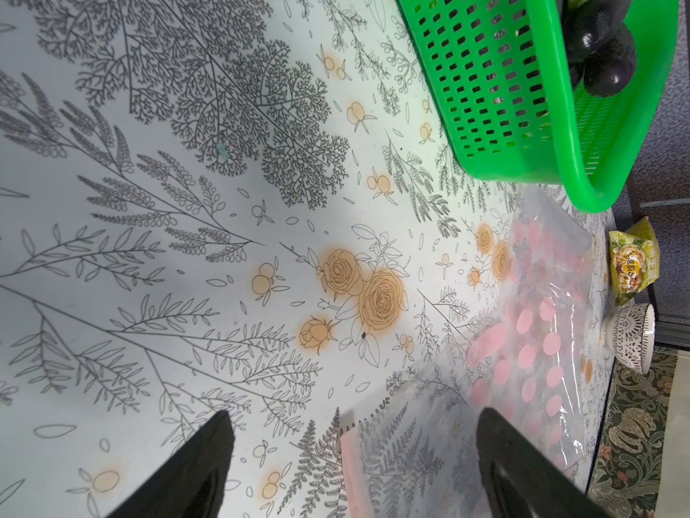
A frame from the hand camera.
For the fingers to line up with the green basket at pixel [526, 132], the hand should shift 0.112 m to the right.
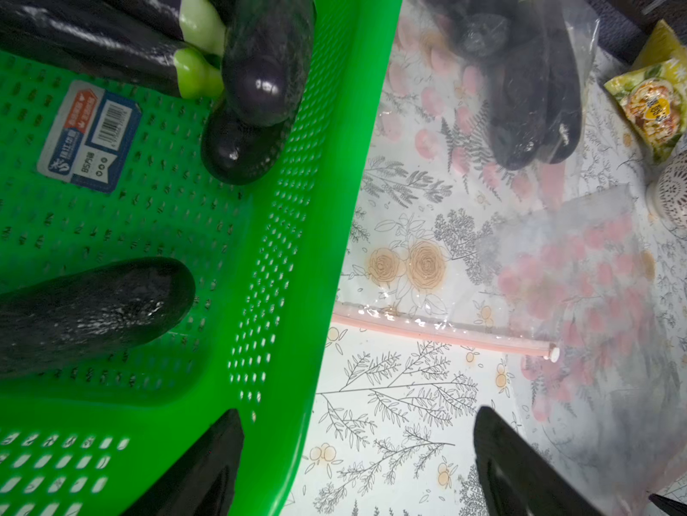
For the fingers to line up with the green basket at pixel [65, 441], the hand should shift 0.136 m to the left.
